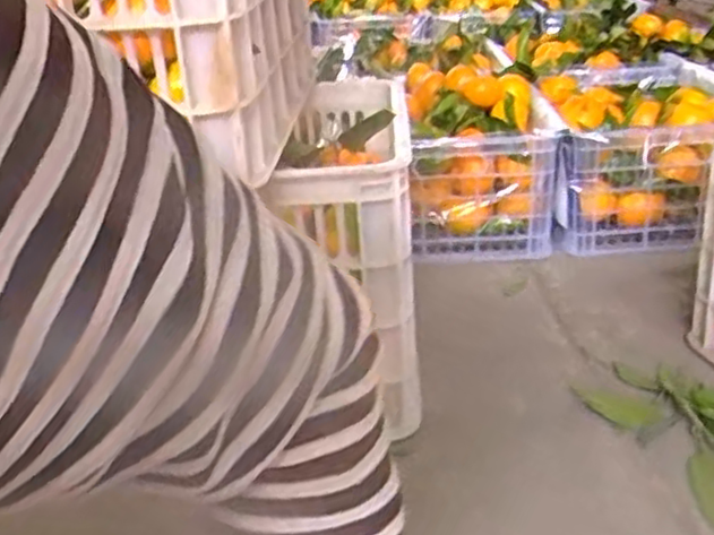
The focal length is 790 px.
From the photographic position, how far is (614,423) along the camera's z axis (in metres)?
0.723

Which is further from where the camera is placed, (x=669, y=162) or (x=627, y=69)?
(x=627, y=69)

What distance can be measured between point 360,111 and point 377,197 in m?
0.312

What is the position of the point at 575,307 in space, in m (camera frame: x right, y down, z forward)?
(0.259, 0.047, 0.928)

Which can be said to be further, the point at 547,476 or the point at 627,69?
the point at 627,69

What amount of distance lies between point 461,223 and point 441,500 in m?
0.446

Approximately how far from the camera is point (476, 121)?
1.076 meters

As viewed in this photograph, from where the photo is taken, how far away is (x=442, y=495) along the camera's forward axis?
2.197ft

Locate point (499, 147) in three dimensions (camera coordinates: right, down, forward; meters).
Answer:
(0.181, -0.152, 0.994)

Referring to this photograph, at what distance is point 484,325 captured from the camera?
914 mm

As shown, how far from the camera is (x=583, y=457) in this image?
2.255ft

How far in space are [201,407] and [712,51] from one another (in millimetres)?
1381

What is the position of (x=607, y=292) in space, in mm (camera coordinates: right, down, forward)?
(304, 30, 953)

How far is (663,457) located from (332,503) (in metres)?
0.483

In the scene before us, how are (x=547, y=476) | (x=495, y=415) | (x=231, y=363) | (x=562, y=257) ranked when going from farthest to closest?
1. (x=562, y=257)
2. (x=495, y=415)
3. (x=547, y=476)
4. (x=231, y=363)

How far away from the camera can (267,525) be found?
0.293 metres

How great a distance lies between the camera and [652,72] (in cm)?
126.4

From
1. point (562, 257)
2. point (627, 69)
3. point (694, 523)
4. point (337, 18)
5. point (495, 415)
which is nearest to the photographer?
point (694, 523)

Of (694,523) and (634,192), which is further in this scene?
(634,192)

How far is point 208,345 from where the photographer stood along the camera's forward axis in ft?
0.770

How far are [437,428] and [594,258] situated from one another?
40.9cm

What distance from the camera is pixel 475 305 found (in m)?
0.961

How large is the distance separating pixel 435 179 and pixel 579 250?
217mm
